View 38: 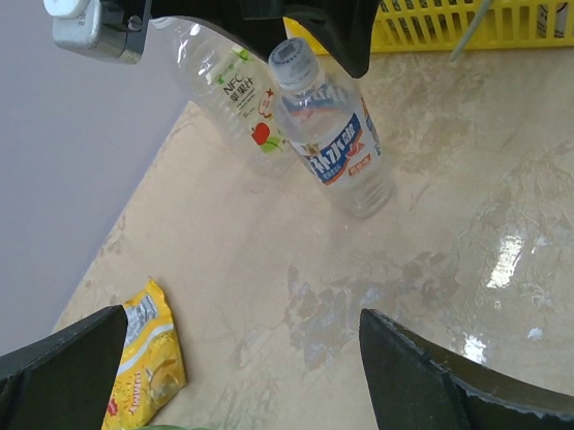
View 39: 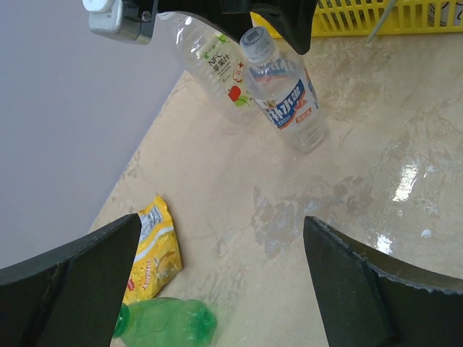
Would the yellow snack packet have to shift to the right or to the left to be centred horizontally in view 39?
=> Right
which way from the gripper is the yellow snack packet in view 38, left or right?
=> Left
